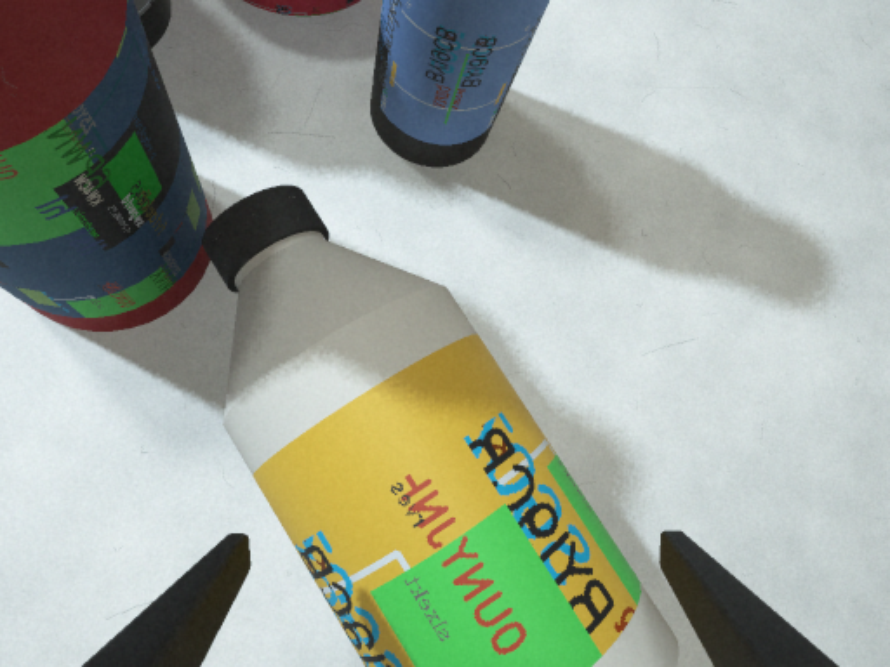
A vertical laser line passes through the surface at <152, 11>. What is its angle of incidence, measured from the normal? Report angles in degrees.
89

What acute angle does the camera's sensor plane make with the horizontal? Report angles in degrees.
18

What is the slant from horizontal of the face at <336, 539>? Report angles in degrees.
47

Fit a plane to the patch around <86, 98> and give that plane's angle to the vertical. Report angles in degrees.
1

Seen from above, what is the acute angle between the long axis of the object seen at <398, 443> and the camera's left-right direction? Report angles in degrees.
57

